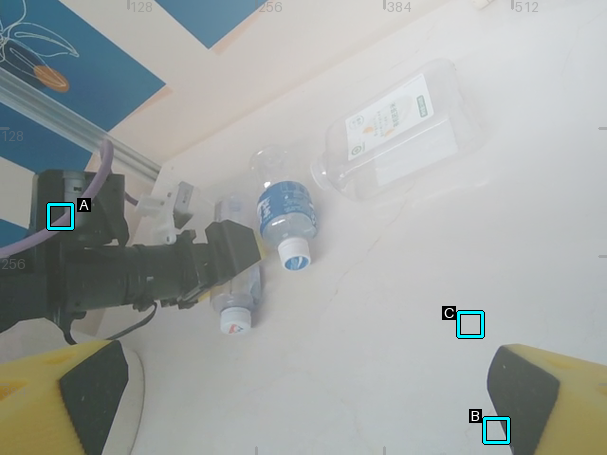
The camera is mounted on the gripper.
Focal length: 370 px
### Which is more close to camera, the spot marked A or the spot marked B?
spot marked B

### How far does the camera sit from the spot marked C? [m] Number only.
0.266

